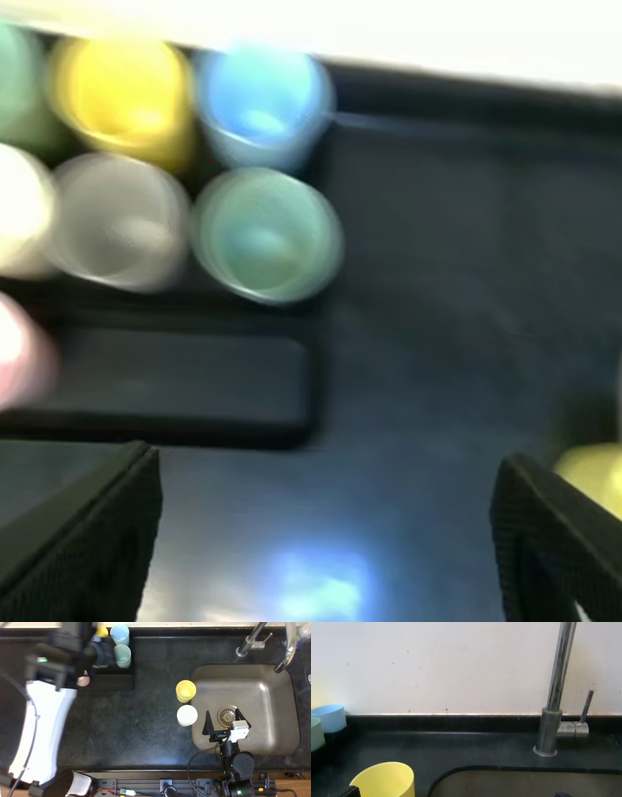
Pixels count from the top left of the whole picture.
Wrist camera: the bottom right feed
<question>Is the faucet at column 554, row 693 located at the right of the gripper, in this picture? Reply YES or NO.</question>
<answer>YES</answer>
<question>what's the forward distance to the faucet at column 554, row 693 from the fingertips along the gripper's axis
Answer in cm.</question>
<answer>27.6 centimeters</answer>
